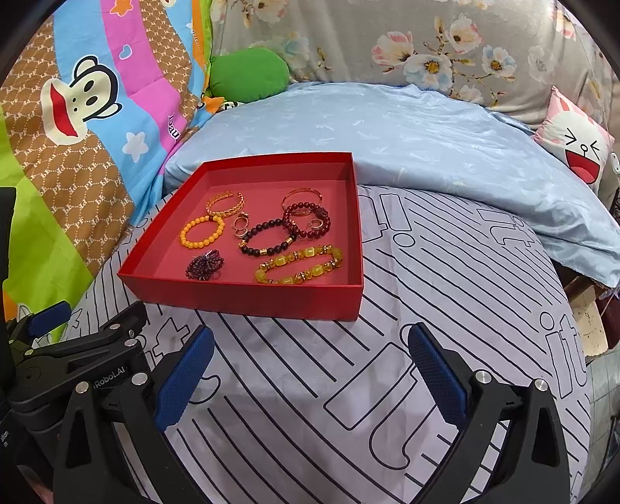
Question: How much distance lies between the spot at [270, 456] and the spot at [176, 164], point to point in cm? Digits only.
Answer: 48.8

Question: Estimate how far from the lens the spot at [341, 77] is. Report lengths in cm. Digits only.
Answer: 82.1

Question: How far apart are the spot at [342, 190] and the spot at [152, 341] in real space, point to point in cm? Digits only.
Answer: 30.6

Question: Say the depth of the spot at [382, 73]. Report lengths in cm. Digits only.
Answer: 76.4

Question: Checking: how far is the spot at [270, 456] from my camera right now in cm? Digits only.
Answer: 12.6

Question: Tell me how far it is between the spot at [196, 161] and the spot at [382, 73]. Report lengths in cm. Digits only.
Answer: 89.0

